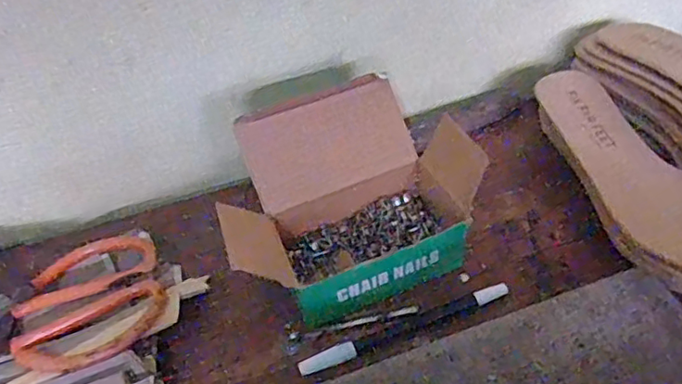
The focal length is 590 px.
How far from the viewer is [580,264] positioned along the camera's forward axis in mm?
390

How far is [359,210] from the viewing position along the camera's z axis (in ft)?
1.429

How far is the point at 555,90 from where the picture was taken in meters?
0.475

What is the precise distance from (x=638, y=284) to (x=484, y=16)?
0.237 metres

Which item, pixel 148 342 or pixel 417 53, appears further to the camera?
pixel 417 53

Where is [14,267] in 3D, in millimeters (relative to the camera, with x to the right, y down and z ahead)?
(-244, 56, 440)

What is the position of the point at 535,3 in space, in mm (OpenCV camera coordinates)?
(158, -154, 480)

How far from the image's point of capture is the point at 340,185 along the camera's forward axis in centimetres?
42.7

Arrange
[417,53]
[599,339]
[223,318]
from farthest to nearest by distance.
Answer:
[417,53] > [223,318] > [599,339]

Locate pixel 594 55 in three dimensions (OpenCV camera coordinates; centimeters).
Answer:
(20.7, -11.1, 48.0)

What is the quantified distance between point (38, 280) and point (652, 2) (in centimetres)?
54.3

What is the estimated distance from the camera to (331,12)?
433mm

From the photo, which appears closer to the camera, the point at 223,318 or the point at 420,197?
the point at 223,318

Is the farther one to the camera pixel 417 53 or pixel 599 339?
pixel 417 53

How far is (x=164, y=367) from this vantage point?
0.362 m

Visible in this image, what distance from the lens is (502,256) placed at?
1.363 ft

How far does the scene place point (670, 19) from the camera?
54.0 cm

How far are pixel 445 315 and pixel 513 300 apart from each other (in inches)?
1.78

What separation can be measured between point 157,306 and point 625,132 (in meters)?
0.355

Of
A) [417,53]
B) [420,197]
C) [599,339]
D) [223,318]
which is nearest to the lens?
[599,339]

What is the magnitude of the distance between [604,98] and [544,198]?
9.4 centimetres

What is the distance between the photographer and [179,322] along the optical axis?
0.379m

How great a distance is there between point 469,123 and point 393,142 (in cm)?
10.7
